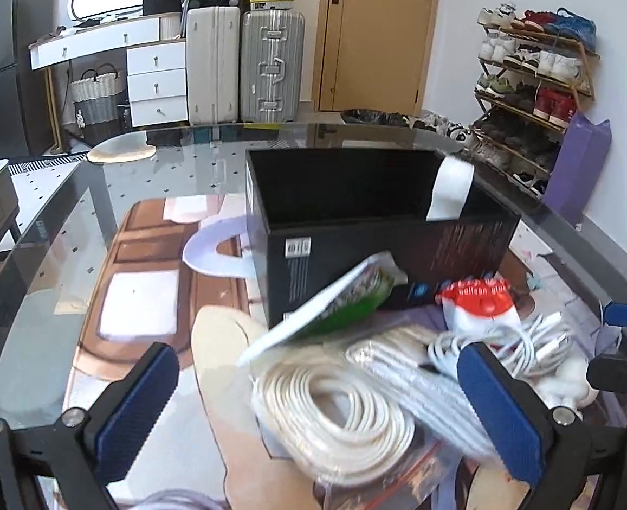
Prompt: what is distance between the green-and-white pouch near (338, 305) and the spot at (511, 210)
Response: 0.15 meters

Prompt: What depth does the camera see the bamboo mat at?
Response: The camera can't see the bamboo mat from here.

